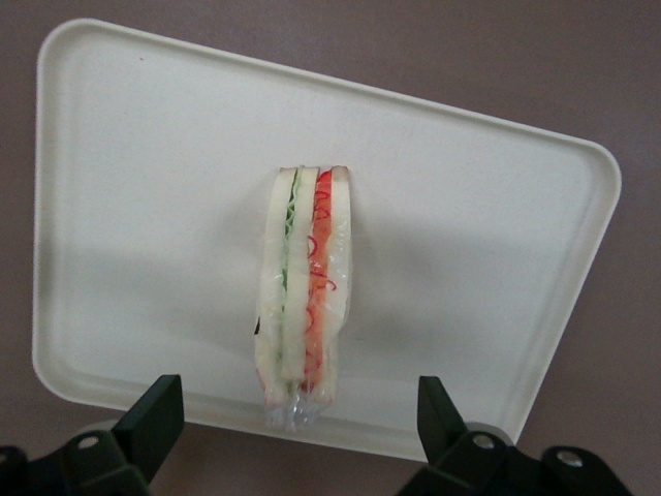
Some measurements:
Prompt: If a grasp were aimed at the exact centre of this view, on which side of the gripper would the cream tray at column 465, row 207 be, left or right?
A) right
B) left
Response: A

Prompt: With the cream tray at column 465, row 207 in the right hand and the sandwich in the left, each pinched across its width, which hand has the smaller gap between its fingers, right arm or left arm?
A) left arm
B) right arm
Response: A

Prompt: If a gripper can open just wide enough to grasp the cream tray at column 465, row 207, can it open wide enough to grasp the sandwich?
A) no
B) yes
Response: B

Prompt: After a vertical flip of this frame, where would the cream tray at column 465, row 207 appear: left or right?
A) left
B) right
Response: B

